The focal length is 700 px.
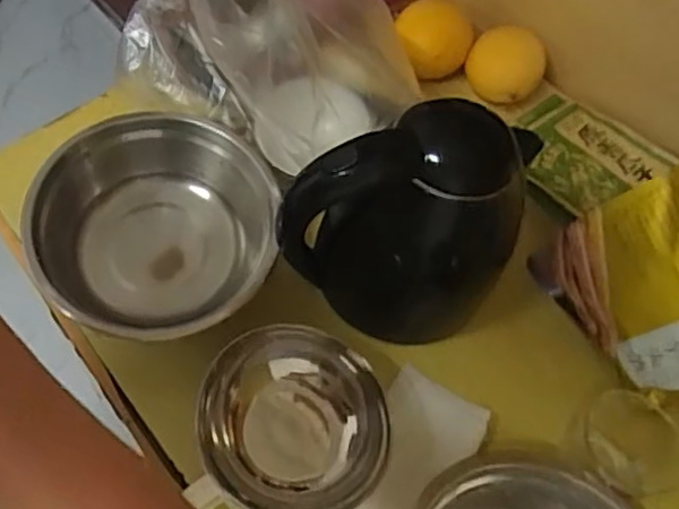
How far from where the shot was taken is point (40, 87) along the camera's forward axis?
1906 millimetres

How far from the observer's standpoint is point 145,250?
66.0cm

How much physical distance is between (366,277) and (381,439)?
15.9 cm

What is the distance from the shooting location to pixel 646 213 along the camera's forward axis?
60.8 cm

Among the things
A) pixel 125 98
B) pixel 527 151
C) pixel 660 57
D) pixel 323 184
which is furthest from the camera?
pixel 660 57

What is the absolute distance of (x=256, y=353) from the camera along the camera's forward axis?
55.6 centimetres

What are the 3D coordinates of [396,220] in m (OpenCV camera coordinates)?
(0.045, -0.031, 0.609)

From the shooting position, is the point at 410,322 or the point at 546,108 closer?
the point at 410,322

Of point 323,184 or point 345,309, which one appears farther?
point 345,309

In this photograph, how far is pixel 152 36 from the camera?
67.6 cm

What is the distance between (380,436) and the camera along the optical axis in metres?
0.534

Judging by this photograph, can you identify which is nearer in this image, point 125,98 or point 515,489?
point 515,489

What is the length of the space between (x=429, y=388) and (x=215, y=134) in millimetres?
305

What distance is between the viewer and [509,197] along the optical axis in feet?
1.874

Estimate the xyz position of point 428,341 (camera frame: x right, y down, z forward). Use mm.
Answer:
(75, 74, 666)

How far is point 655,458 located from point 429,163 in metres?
0.317

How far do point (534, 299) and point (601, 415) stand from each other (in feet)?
0.397

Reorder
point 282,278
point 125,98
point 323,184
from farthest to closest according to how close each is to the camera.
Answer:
point 125,98 > point 282,278 > point 323,184

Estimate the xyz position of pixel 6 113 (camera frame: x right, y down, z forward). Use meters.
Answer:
(-0.973, -0.409, 1.880)

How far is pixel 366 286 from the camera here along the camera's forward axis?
2.139 feet

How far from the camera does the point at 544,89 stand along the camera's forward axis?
827 mm

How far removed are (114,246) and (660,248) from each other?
467 mm

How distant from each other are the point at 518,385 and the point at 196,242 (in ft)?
1.087
